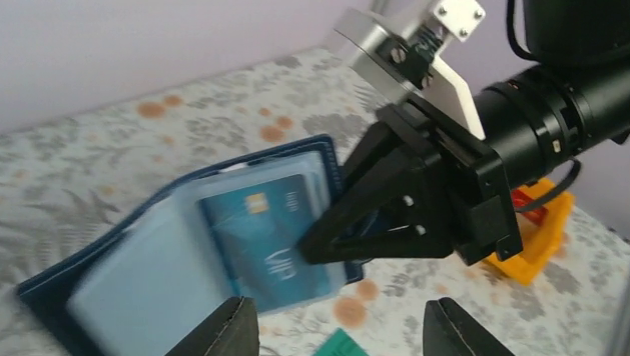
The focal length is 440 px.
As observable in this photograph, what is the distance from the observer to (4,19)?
0.46 metres

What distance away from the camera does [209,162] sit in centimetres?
60.5

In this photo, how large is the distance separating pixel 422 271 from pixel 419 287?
0.03 meters

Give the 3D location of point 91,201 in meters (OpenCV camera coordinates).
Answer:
(-0.258, 0.027, 0.512)

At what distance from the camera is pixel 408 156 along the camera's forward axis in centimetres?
20.7

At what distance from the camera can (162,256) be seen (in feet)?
0.66

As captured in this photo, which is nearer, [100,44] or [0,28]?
[0,28]

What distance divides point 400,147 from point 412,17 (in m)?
0.07

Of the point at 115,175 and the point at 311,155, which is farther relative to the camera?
the point at 115,175

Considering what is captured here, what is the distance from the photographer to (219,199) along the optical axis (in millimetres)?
211

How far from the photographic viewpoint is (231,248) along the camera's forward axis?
224 millimetres

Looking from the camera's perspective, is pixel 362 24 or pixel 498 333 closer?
pixel 362 24

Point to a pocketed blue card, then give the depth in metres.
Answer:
(260, 238), 0.225 metres

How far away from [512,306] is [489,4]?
562 mm

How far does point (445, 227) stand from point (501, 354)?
15.7 cm

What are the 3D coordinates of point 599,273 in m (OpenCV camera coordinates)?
(0.448, 0.151, 0.663)

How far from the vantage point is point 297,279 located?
0.24 m

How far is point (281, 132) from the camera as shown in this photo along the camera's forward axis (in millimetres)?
690
